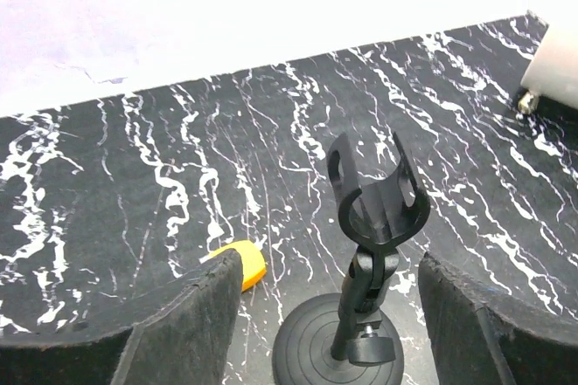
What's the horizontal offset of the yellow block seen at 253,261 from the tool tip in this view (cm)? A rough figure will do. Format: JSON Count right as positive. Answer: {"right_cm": -7}
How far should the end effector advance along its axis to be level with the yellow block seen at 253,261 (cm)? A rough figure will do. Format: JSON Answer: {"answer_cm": 11}
